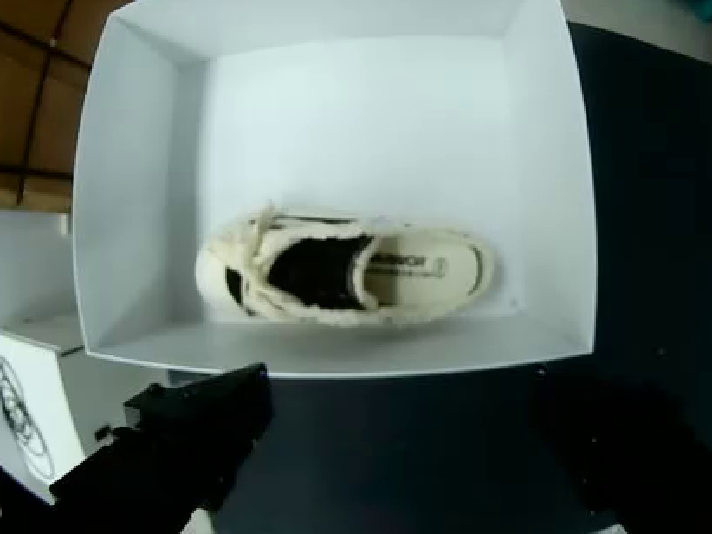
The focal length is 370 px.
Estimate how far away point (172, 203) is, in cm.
33.6
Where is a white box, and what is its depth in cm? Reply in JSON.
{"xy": [395, 82], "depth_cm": 33.9}
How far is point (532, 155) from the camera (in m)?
0.30
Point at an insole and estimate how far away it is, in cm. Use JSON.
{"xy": [418, 269], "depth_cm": 31.2}
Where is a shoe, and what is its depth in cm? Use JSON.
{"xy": [283, 267], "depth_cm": 28.2}
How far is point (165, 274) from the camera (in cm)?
32.6
